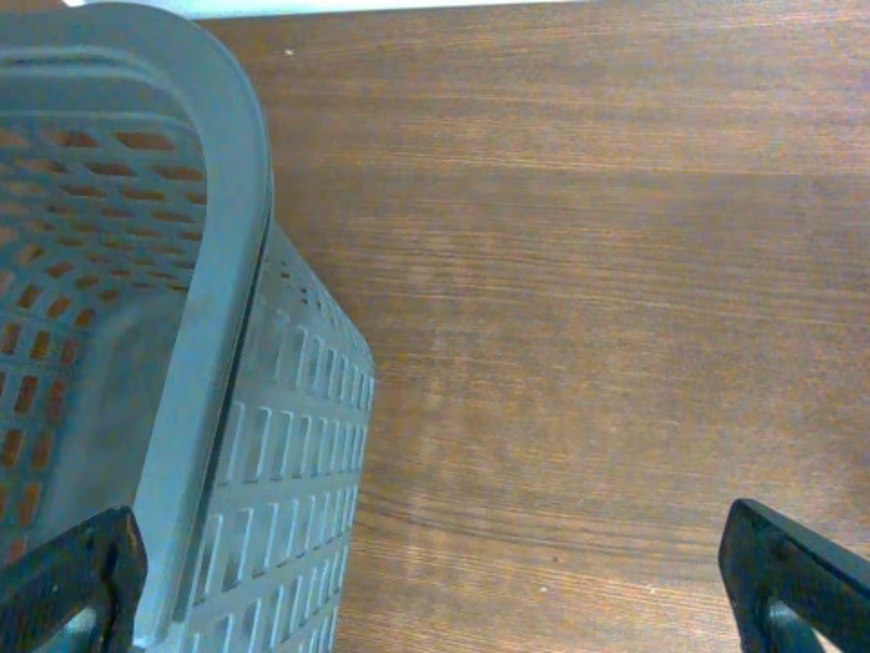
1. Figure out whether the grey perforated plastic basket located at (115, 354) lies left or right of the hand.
Left.
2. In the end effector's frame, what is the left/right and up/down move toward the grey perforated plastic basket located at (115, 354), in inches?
Left: 9.8 in, down: 5.7 in.
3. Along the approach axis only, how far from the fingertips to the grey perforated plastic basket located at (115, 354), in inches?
12.8 in.
